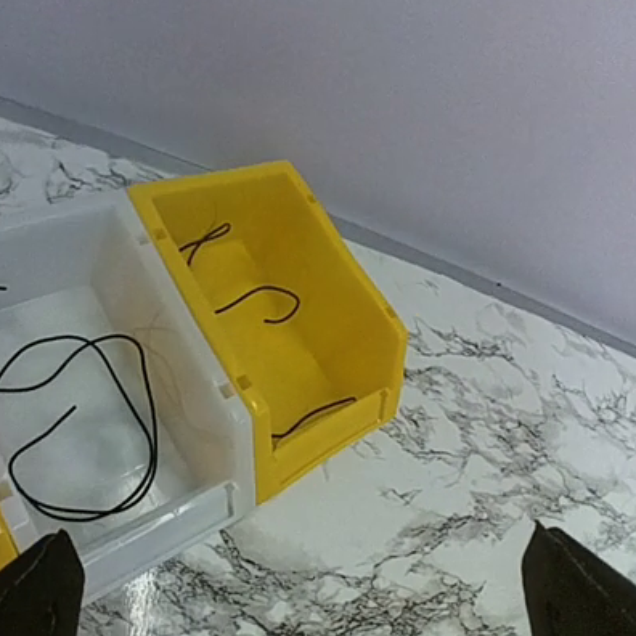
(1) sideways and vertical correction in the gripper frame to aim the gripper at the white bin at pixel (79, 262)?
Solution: left: 12.7 centimetres, down: 2.2 centimetres
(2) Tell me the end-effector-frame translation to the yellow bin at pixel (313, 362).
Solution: right: 1.0 centimetres, down: 11.4 centimetres, forward: 25.6 centimetres
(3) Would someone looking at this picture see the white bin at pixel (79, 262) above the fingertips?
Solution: yes
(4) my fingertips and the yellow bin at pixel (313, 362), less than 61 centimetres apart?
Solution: yes
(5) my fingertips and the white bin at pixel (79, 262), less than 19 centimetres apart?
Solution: no
